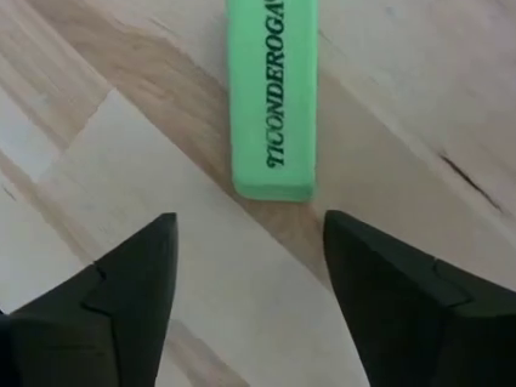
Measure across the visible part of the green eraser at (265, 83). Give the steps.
Actual size ≈ 2.0 cm
Opposite edges: (230, 83), (316, 83)
Apparent size = 316 - 230 = 86 px
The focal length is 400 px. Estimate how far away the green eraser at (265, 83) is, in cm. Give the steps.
Depth = focal length × actual size / apparent size = 400 × 2.0 / 86 = 9.3 cm
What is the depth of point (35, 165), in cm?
12.8
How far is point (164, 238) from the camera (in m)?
0.088
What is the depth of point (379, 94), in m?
0.099
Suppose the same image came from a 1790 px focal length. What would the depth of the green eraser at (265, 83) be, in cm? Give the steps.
Depth = focal length × actual size / apparent size = 1790 × 2.0 / 86 = 41.6 cm
